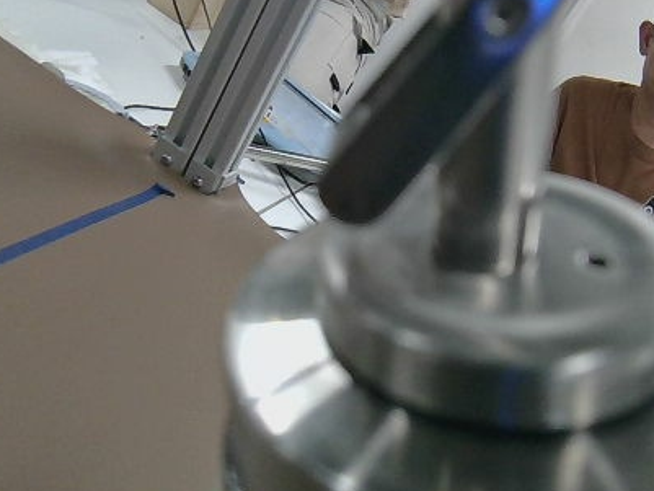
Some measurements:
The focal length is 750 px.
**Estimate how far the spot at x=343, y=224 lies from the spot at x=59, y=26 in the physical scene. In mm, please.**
1027mm.

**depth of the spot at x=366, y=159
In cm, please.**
10.8cm.

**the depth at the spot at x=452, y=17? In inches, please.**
4.0in.

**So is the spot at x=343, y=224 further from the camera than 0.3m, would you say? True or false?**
False.

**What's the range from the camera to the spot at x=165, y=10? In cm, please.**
129.5cm.

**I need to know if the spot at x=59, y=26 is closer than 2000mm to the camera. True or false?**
True.

